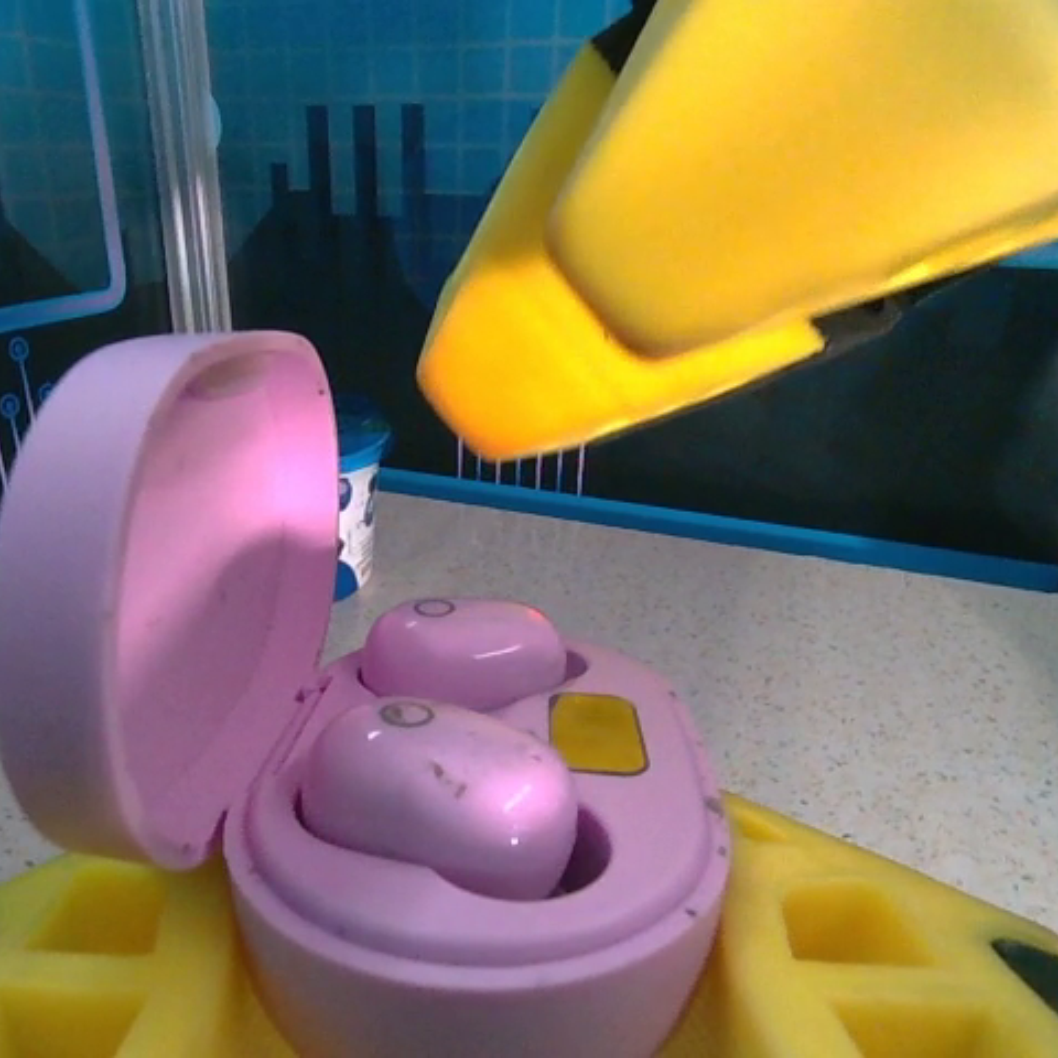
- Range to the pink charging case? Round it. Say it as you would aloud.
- three inches
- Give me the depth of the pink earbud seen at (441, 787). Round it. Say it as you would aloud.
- two inches
